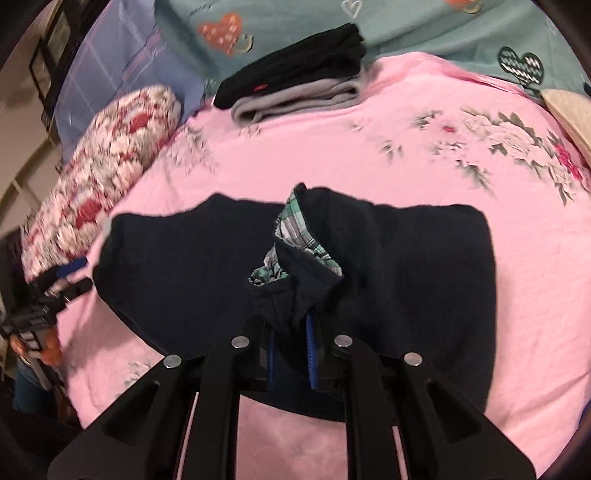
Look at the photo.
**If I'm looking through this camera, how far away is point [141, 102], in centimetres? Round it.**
Around 45 centimetres.

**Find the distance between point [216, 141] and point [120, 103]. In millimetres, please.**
Around 474 millimetres.

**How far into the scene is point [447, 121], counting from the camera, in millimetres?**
Around 239 millimetres.

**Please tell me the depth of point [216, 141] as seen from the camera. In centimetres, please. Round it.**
Around 40 centimetres.

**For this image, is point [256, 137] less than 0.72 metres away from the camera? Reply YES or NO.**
YES.

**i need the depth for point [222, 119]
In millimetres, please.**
Around 462 millimetres.

